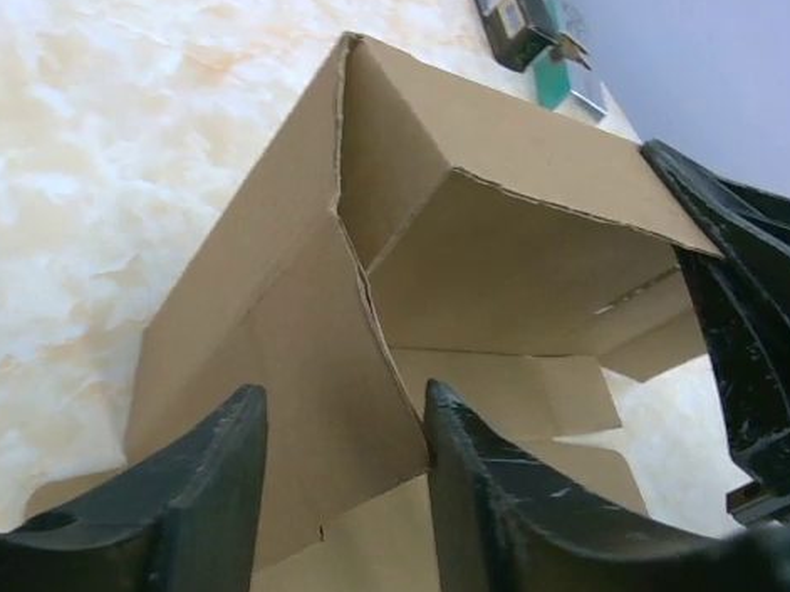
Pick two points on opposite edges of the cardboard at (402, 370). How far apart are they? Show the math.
Physical size ~ 16.5 cm
Edge pixels: (275, 560), (571, 121)
Apparent size = sqrt((571 - 275)**2 + (560 - 121)**2) = 529 px
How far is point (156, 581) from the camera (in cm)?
6.3
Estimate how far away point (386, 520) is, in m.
0.324
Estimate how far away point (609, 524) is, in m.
0.071
